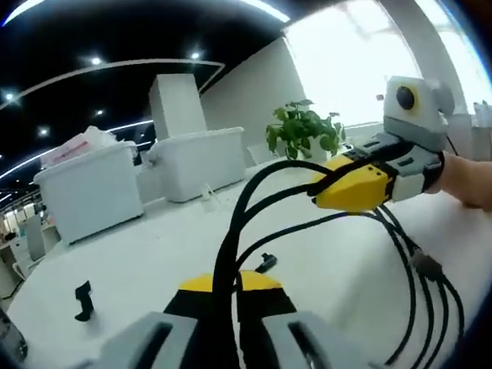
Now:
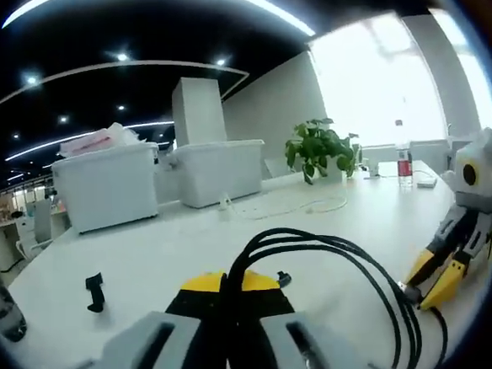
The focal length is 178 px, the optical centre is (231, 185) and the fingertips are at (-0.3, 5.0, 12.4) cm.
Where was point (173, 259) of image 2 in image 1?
[158, 258]
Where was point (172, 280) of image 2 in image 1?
[160, 282]
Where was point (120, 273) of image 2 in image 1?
[109, 280]
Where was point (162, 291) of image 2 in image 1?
[147, 294]
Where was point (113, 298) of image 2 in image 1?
[101, 306]
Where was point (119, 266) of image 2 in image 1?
[107, 273]
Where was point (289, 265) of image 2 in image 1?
[275, 250]
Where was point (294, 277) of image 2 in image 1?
[279, 258]
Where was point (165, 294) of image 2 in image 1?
[151, 296]
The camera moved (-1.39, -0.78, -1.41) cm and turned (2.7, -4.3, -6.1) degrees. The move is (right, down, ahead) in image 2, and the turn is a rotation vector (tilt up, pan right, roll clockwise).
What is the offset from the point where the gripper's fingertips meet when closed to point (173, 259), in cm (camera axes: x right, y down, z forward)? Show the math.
Match in image 1: (158, 258)
Lens distortion: too large to triangulate
Depth ~ 28.2 cm
Right of the camera ~ -10.1 cm
Down from the camera ~ 13.1 cm
Offset = (right, down, depth) - fingertips = (-10.1, 13.1, 28.2) - (-0.3, 5.0, 12.4) = (-9.8, 8.1, 15.8) cm
Between the fingers? no
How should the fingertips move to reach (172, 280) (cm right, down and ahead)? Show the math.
Match in image 1: (160, 282)
Lens distortion: too large to triangulate
Depth ~ 21.9 cm
Right of the camera ~ -8.5 cm
Down from the camera ~ 13.6 cm
Offset = (right, down, depth) - fingertips = (-8.5, 13.6, 21.9) - (-0.3, 5.0, 12.4) = (-8.2, 8.6, 9.5) cm
Between the fingers? no
